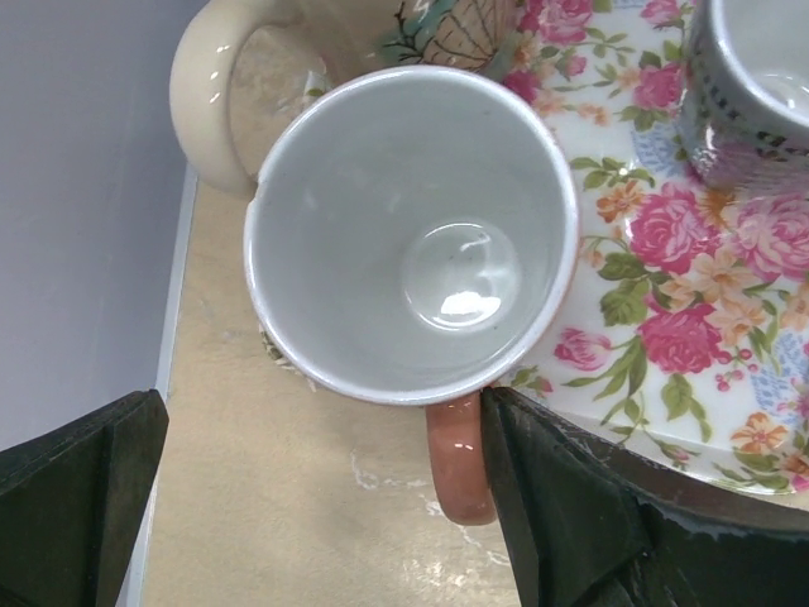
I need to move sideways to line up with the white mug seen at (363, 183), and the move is 0.5 inches right.
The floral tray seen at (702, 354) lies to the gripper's right.
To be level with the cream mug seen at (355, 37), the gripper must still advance 2.9 inches.
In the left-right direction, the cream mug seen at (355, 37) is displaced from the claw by 0.4 inches right.
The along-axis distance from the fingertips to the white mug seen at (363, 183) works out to 2.3 inches.
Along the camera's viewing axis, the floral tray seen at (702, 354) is 7.6 inches out.
